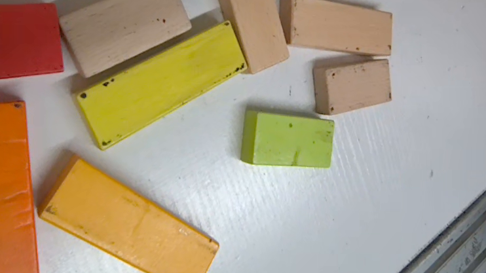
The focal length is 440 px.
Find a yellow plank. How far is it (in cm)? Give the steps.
Position in the image: (93, 207)
Edges: (56, 185), (208, 268)
Size in the image = √((208 - 56)² + (268 - 185)²) = 173 px
Real size ≈ 8.8 cm
Depth = focal length · real size / size in the image = 440 · 8.8 / 173 = 22.4 cm
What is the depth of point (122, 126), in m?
0.21
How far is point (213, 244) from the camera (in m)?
0.24
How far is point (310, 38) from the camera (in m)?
0.28
